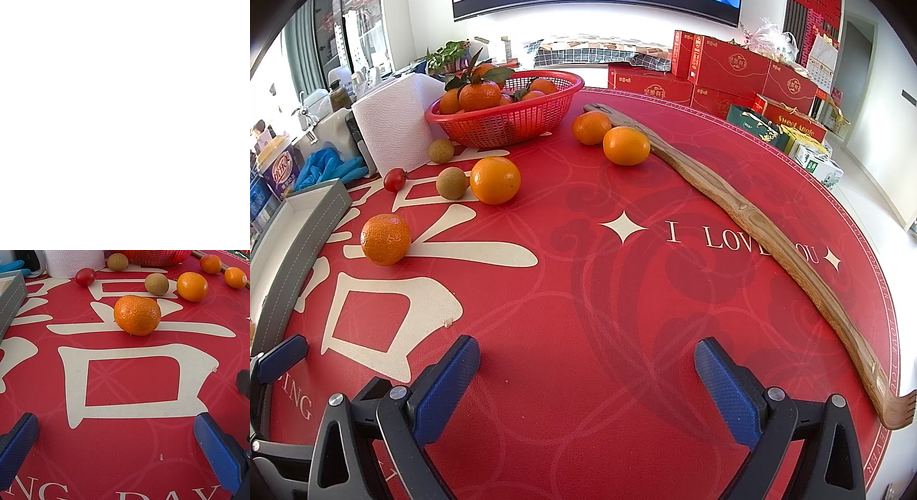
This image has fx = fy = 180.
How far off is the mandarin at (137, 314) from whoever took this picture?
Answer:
Roughly 13.2 centimeters.
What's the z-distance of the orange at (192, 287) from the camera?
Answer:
Roughly 16.8 centimeters.
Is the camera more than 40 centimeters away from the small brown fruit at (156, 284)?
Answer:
No.
